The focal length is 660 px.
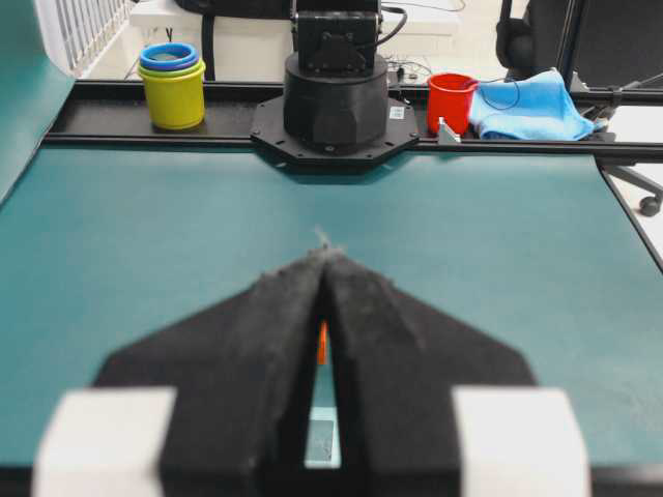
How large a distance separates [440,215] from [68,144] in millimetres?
379

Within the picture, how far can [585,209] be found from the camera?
582 mm

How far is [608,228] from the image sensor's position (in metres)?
0.558

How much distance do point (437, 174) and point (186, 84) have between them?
272 millimetres

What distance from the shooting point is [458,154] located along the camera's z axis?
2.184 feet

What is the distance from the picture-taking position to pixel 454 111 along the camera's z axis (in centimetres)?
68.7

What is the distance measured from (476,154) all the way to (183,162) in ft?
0.957

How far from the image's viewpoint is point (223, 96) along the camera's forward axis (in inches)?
30.46

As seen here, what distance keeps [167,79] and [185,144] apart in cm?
6.9

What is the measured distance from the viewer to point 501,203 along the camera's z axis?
0.588 meters

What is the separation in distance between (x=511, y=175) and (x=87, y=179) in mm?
400

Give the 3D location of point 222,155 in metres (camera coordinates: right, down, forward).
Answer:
(-0.097, -0.088, 0.654)

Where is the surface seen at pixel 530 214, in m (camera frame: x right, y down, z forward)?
(0.184, -0.025, 0.574)

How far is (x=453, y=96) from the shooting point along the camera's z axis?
26.66 inches

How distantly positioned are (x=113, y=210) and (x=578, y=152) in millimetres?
458

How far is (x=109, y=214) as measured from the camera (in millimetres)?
562

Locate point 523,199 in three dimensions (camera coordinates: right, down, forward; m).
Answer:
(0.185, -0.040, 0.596)

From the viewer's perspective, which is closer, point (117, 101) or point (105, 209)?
point (105, 209)

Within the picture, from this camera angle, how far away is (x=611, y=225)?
56.3 centimetres
